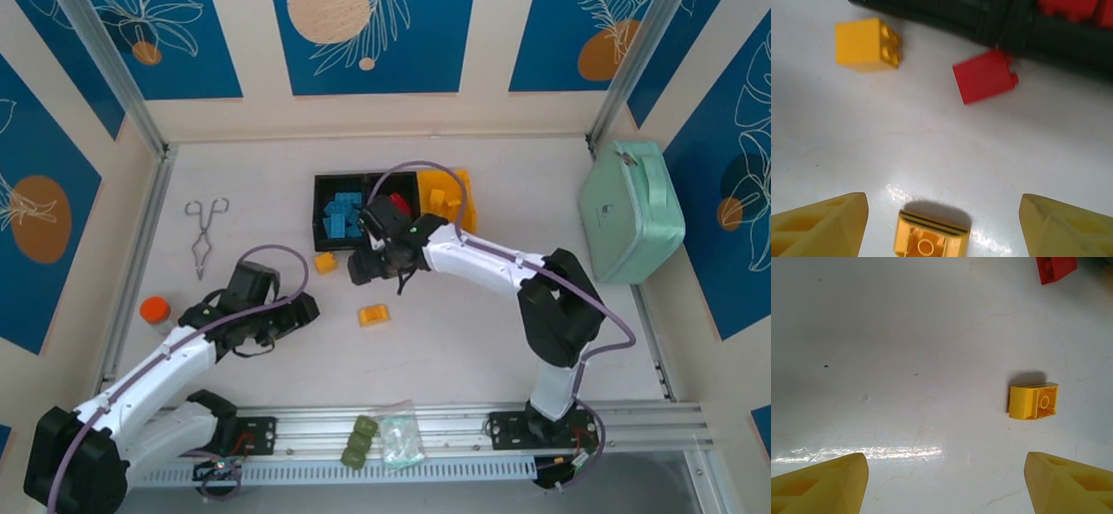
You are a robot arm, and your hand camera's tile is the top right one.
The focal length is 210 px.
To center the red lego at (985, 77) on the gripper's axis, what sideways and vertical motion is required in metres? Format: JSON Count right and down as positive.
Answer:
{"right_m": 0.030, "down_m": -0.037}
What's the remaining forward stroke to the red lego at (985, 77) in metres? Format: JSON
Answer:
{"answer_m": 0.086}
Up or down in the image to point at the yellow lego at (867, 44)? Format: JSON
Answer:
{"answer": "up"}
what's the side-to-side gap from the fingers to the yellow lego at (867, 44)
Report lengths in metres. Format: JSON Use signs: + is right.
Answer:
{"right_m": -0.057}
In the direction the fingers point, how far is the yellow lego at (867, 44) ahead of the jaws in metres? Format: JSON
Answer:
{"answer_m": 0.098}
